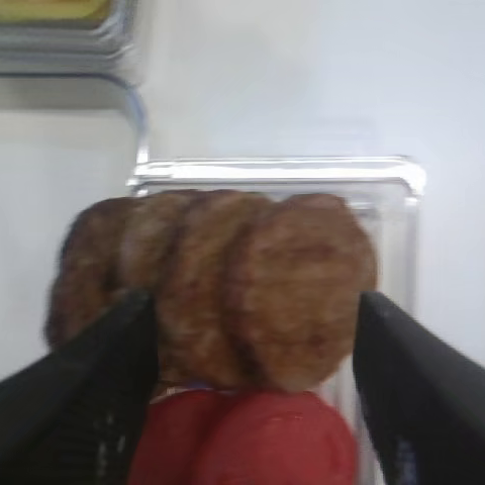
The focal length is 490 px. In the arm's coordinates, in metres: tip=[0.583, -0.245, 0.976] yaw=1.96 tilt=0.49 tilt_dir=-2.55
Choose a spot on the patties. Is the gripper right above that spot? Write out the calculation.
Patties: pixel (228, 288)
Going straight down, the gripper lands at: (276, 306)
Error right in the image ≈ -0.020 m
Error up in the image ≈ 0.007 m
Image right, in the arm's axes = (cos(yaw), sin(yaw)) = (cos(1.96), sin(1.96)) = (-0.379, 0.925)
Image up, in the arm's axes = (-sin(yaw), cos(yaw)) = (-0.925, -0.379)
Move = error right × image right + error up × image up = -0.020 × (-0.379, 0.925) + 0.007 × (-0.925, -0.379) = (0.001, -0.021) m
Target = tip + move = (0.583, -0.245) + (0.001, -0.021) = (0.584, -0.266) m
Length of the move = √(0.001² + (-0.021)²) = 0.021 m
Lined up (within 0.02 m)? 0.021 ≥ 0.02, so no
